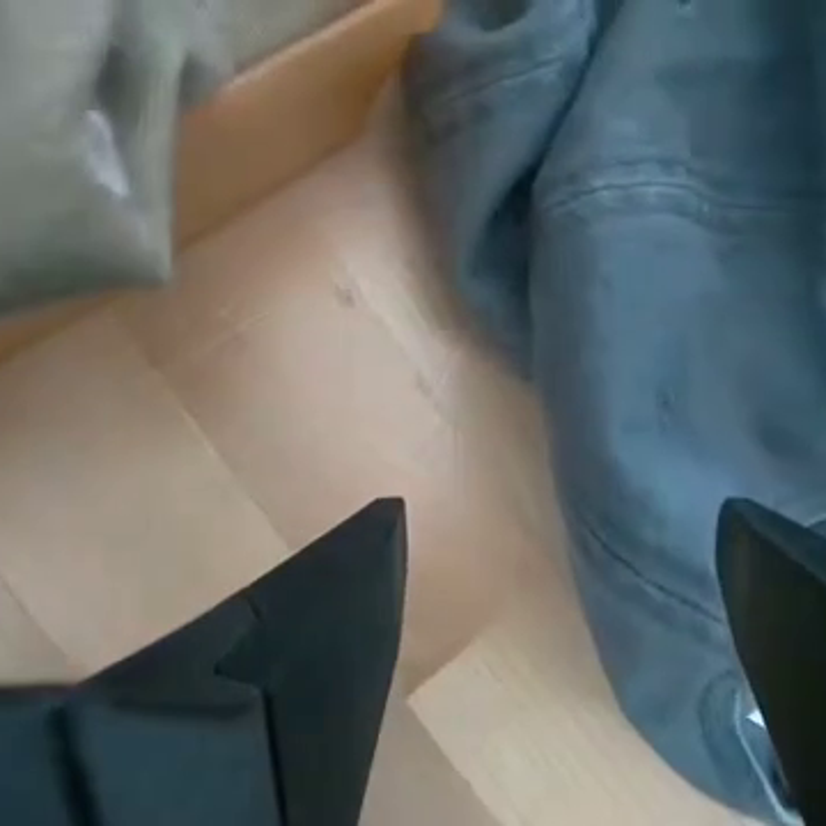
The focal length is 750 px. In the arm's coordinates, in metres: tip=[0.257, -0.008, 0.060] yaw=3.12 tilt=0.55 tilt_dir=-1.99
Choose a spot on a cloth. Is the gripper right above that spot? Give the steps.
Cloth: pixel (799, 209)
Spot straight below the gripper: (478, 528)
Offset right in the image ≈ 0.055 m
Offset up in the image ≈ 0.063 m
Image right, in the arm's axes = (cos(yaw), sin(yaw)) = (cos(3.12), sin(3.12)) = (-1.000, 0.022)
Image up, in the arm's axes = (-sin(yaw), cos(yaw)) = (-0.022, -1.000)
Move = offset right × image right + offset up × image up = 0.055 × (-1.000, 0.022) + 0.063 × (-0.022, -1.000) = (-0.056, -0.062) m
New position = tip + move = (0.257, -0.008) + (-0.056, -0.062) = (0.201, -0.070) m
Length of the move = √((-0.056)² + (-0.062)²) = 0.084 m
Lined up (within 0.02 m)? 0.084 ≥ 0.02, so no
